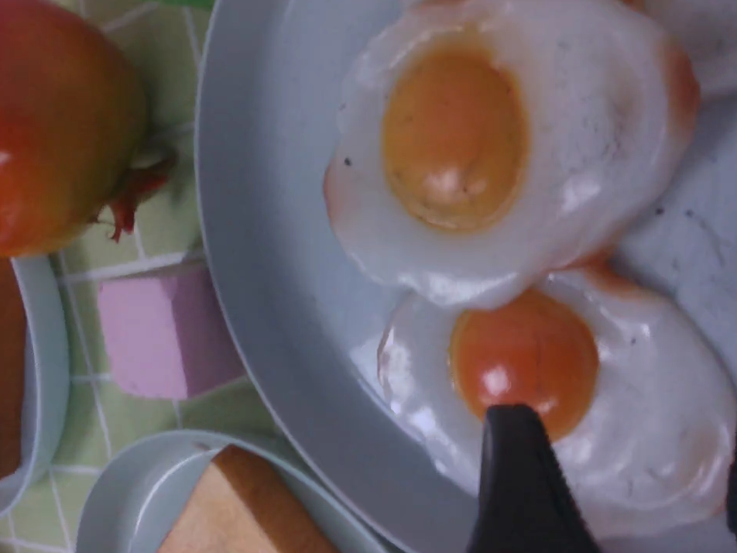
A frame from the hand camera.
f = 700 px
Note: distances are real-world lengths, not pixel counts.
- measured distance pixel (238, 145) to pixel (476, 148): 83 millimetres
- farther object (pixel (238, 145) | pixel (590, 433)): Pixel (238, 145)
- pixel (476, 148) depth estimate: 153 millimetres
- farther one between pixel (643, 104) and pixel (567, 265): Pixel (567, 265)
